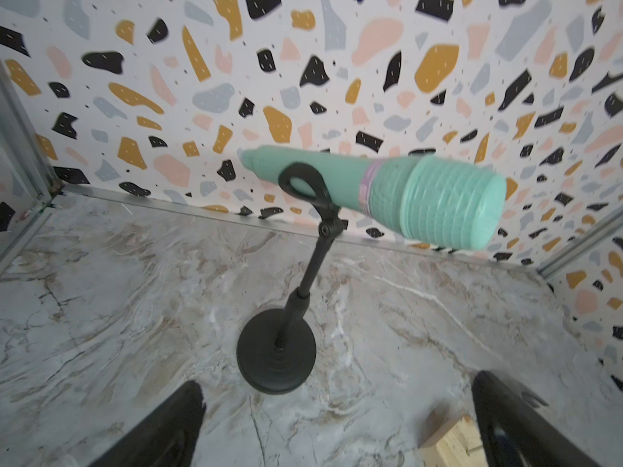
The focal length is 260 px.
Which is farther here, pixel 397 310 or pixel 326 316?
pixel 397 310

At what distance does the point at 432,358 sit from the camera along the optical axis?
0.44m

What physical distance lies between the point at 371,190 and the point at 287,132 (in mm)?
337

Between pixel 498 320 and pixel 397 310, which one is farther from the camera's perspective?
pixel 498 320

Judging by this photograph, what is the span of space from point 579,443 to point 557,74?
1.898 feet

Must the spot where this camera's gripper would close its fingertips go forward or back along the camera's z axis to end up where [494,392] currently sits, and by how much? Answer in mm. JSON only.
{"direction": "back", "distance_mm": 17}

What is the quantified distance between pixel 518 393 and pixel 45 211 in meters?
0.83

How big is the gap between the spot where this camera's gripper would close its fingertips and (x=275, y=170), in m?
0.17

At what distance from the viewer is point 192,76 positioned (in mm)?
381

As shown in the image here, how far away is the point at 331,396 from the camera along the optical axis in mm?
362

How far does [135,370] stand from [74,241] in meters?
0.22

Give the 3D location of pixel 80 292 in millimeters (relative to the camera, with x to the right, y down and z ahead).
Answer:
(-306, 74, 369)

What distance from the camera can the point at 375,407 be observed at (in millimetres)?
367

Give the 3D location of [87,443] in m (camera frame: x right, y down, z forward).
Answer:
(-0.228, 0.202, 0.278)

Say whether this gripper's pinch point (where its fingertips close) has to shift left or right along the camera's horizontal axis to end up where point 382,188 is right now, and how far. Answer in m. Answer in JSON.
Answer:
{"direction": "right", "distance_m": 0.031}

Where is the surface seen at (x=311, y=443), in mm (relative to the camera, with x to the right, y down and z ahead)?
(2, 247, 322)

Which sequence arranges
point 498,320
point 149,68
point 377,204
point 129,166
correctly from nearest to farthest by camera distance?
point 377,204
point 149,68
point 129,166
point 498,320

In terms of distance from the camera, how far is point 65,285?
0.37 meters

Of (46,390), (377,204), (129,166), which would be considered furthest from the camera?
(129,166)

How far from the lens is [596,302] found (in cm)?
61.8

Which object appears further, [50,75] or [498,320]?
[498,320]

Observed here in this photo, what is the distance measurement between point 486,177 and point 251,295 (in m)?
0.38

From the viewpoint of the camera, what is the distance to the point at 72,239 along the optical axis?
414mm

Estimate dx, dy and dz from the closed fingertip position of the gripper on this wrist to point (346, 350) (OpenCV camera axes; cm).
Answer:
(5.1, 12.2, 31.8)

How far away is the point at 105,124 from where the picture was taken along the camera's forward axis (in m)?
0.42

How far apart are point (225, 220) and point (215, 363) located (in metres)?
0.25

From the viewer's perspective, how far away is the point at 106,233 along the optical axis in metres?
0.43
